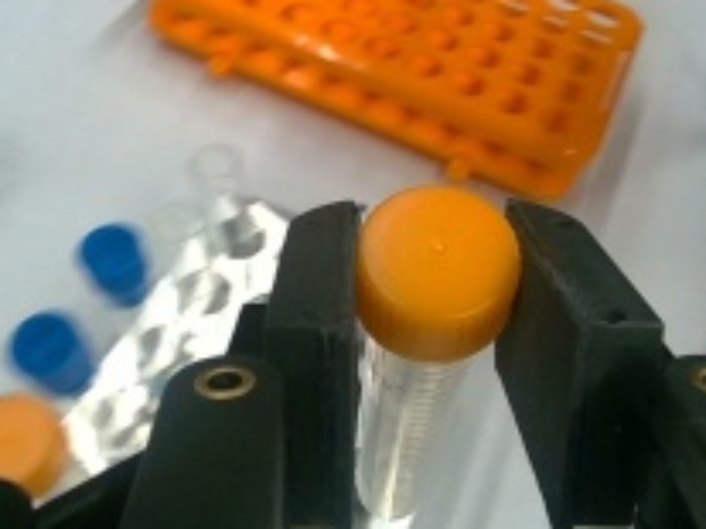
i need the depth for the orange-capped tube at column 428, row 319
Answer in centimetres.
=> Close to 9.1cm.
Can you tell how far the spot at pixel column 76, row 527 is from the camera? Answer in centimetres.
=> Depth: 6.6cm.
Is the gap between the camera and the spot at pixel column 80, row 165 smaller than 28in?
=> Yep.
